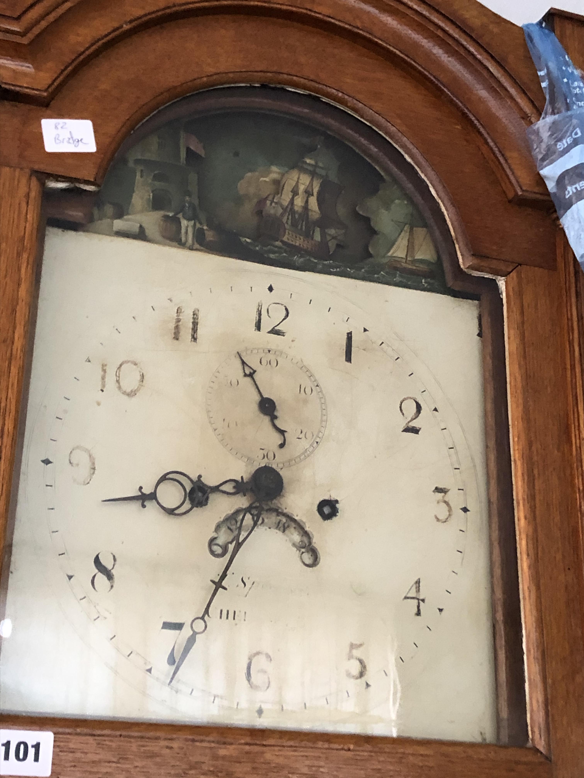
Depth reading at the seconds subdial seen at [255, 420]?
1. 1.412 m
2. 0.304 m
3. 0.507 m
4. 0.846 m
4. 0.846 m
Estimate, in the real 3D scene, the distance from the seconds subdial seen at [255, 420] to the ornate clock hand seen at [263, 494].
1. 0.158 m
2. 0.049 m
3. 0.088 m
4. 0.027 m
2. 0.049 m
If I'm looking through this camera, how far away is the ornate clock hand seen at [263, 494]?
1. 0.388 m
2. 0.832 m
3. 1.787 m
2. 0.832 m
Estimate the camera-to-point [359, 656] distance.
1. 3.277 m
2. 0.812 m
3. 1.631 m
2. 0.812 m
